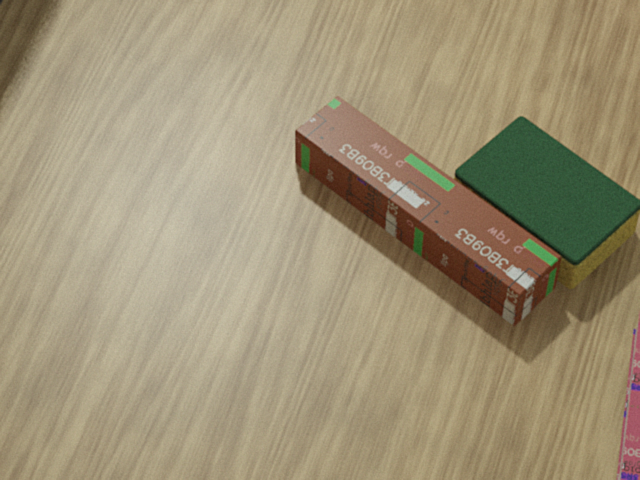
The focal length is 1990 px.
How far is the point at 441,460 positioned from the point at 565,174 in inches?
8.77

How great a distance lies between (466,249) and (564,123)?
16.2 centimetres

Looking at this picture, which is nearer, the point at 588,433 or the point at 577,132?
the point at 588,433

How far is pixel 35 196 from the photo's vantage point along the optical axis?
4.477ft

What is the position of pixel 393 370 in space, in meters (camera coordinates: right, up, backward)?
(0.048, -0.084, -1.285)

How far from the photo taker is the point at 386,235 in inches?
53.08

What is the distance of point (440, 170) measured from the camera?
1.33 meters

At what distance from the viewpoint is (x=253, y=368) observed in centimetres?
128.5

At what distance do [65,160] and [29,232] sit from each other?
0.07m

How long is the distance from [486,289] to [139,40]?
0.33 meters

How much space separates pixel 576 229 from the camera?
131.1 centimetres

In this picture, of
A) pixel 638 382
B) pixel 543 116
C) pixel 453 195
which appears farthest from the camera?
pixel 543 116

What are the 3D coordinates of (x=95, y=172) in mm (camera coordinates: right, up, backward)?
(-156, 47, -1377)

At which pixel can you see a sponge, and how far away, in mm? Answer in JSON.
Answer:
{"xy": [552, 196], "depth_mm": 1327}

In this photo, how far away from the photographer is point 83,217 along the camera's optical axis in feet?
4.44

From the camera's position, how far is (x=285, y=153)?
1.39m

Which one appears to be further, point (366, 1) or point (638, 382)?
point (366, 1)

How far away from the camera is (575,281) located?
4.317 feet
